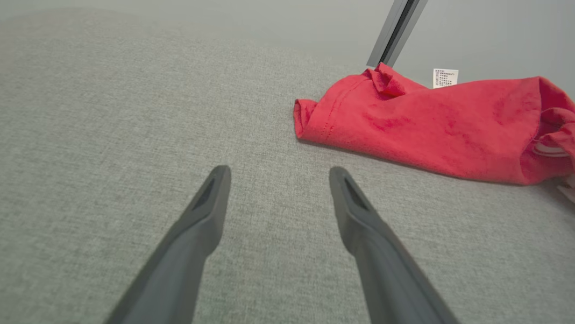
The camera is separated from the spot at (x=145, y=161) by 15.8 cm.
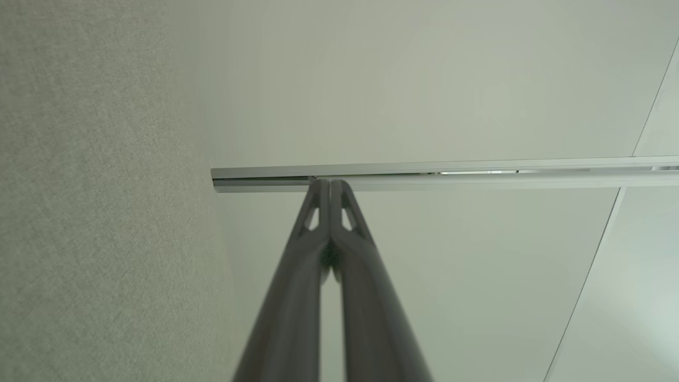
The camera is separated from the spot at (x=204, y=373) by 34.3 cm.
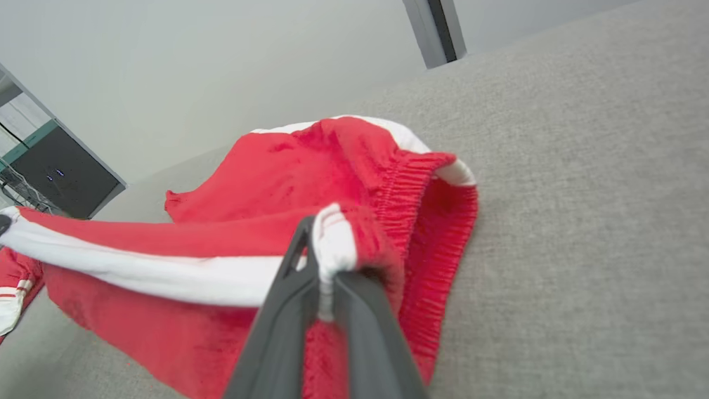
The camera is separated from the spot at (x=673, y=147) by 15.1 cm.
